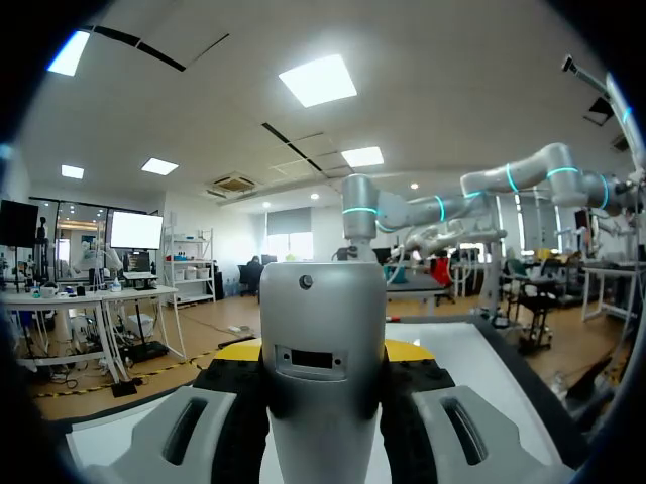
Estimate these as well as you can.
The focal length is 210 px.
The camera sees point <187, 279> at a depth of three hundred eighty-six centimetres.
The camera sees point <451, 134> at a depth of two hundred thirty centimetres.
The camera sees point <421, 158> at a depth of three hundred seventeen centimetres.
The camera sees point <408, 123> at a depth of two hundred twenty-three centimetres.
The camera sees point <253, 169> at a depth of three hundred fifty centimetres.
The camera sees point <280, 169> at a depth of three hundred sixty-five centimetres.
